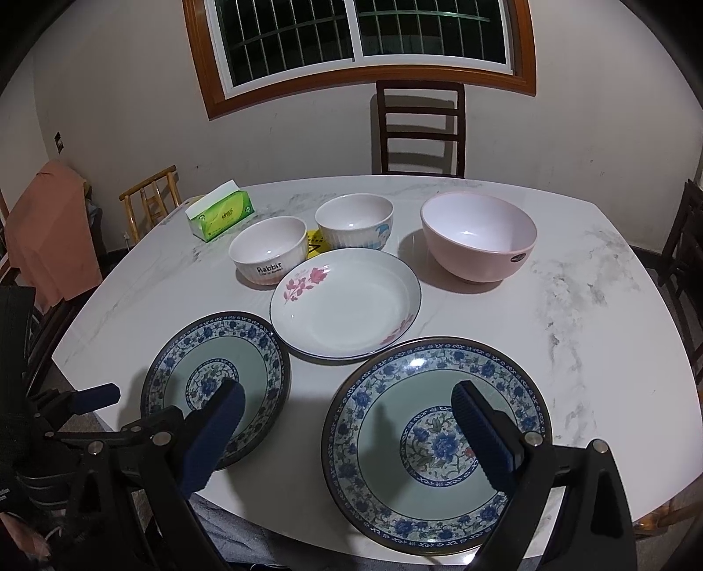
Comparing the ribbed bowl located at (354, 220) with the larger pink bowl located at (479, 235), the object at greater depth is the ribbed bowl.
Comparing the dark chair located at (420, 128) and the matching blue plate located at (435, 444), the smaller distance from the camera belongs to the matching blue plate.
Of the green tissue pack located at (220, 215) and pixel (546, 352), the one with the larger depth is the green tissue pack located at (220, 215).
